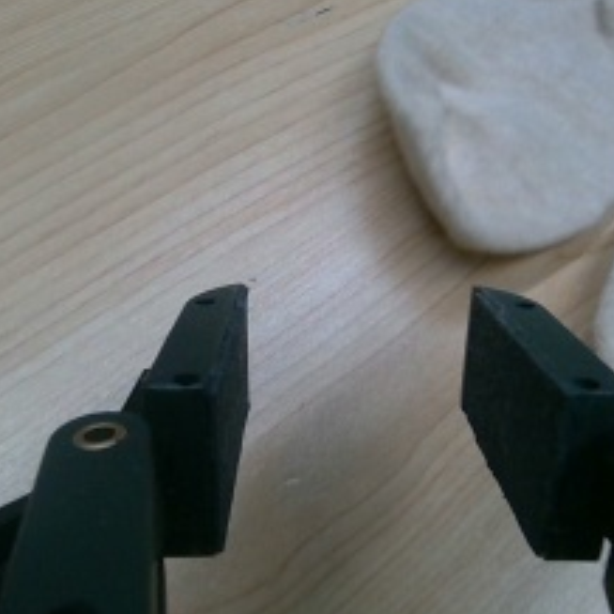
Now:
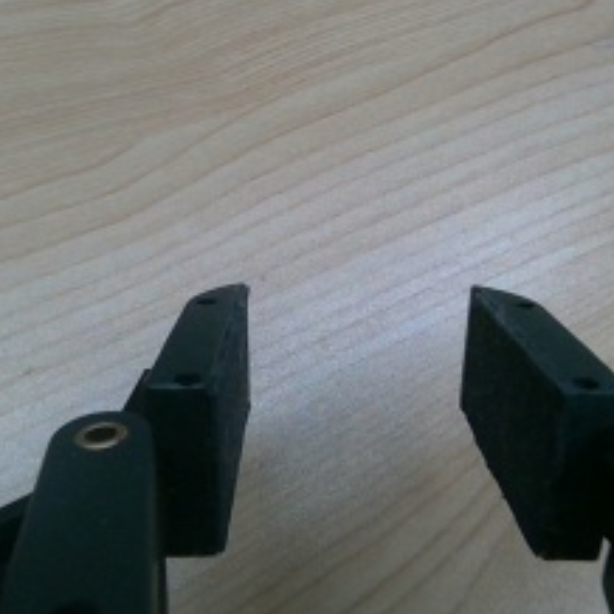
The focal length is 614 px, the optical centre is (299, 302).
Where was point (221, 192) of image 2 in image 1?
out of view
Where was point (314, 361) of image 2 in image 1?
out of view
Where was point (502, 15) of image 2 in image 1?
[197, 4]
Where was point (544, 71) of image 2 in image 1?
[234, 56]
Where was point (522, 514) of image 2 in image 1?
on the gripper
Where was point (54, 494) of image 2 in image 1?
on the gripper
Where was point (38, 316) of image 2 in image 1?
out of view
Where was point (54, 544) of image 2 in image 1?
on the gripper
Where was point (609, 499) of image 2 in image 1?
on the gripper
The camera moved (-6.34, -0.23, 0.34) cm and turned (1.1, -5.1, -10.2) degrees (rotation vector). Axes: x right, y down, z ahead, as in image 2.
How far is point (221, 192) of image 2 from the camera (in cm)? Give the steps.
In image 1: out of view, so can't triangulate
Depth ≈ 15.2 cm
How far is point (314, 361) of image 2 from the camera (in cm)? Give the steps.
In image 1: out of view, so can't triangulate
Depth ≈ 13.0 cm
